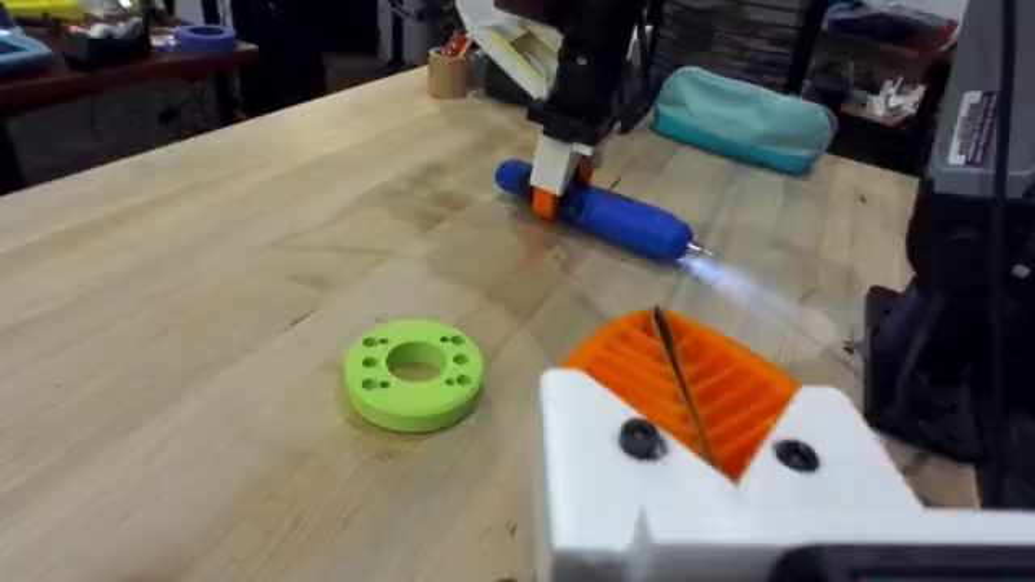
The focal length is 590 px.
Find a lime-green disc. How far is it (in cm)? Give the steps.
Location: (414, 369)
Endpoints: (345, 375), (482, 375)
Size in pixels = 482 - 345 = 137 px
Actual size: about 8.5 cm
Distance = focal length * actual size / size in pixels = 590 * 8.5 / 137 = 36.6 cm
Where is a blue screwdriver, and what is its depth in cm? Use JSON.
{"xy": [620, 219], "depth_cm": 55.1}
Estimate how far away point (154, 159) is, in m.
0.61
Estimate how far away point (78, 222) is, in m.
0.50
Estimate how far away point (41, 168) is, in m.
2.07
